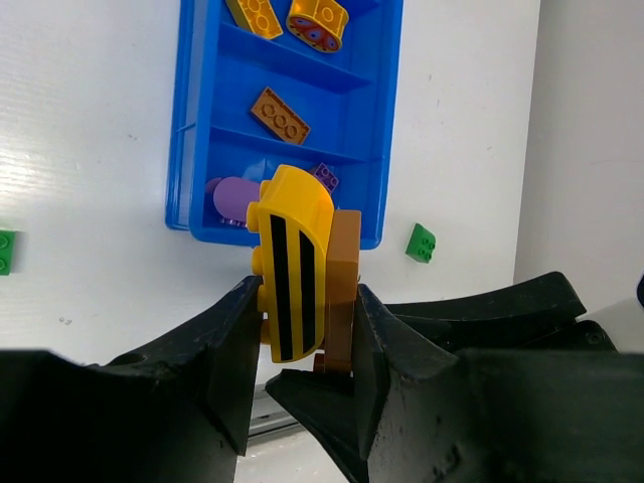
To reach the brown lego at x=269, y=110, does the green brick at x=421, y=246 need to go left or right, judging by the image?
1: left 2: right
1: left
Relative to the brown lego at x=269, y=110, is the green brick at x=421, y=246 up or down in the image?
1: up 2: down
2: down
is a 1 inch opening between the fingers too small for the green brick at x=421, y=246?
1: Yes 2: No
1: Yes
